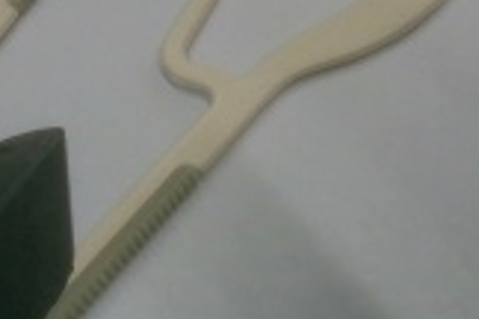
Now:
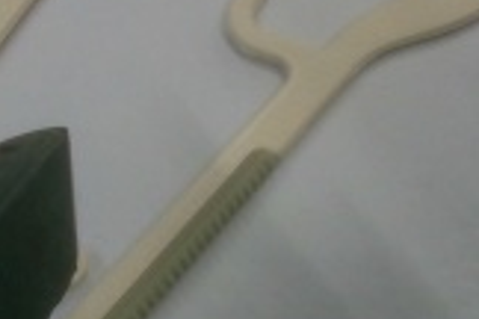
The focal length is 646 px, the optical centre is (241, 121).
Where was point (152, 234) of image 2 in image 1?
[89, 242]
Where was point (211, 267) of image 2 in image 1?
[140, 269]
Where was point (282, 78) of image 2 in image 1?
[207, 103]
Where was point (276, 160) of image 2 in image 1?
[199, 175]
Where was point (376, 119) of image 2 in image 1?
[290, 137]
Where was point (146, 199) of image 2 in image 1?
[86, 212]
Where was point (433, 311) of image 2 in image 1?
[334, 303]
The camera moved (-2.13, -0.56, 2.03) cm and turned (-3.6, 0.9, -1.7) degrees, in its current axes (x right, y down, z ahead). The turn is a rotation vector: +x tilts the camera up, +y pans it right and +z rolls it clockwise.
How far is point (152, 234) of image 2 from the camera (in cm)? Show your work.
Match in image 1: (89, 242)
Lens distortion: small
Corrected for the turn = (89, 242) rotated by (3.6, -0.9, 1.7) degrees = (77, 196)
Disparity in x = 77 − 152 = -75 px
Pixels from centre = 77 − 241 = -164 px
Depth = (focal length × move right − pixels from centre × move ahead) / disparity = (646 × (-2.13) − (-164) × 2.03) / (-75) = (-1375.98 − (-332.92)) / (-75) = -1043.06 / (-75) = 13.9 cm
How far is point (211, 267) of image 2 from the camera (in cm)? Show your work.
Match in image 1: (140, 269)
Lens distortion: small
Corrected for the turn = (140, 269) rotated by (3.6, -0.9, 1.7) degrees = (127, 224)
Disparity in x = 127 − 211 = -84 px
Pixels from centre = 127 − 241 = -114 px
Depth = (focal length × move right − pixels from centre × move ahead) / disparity = (646 × (-2.13) − (-114) × 2.03) / (-84) = (-1375.98 − (-231.42)) / (-84) = -1144.56 / (-84) = 13.6 cm
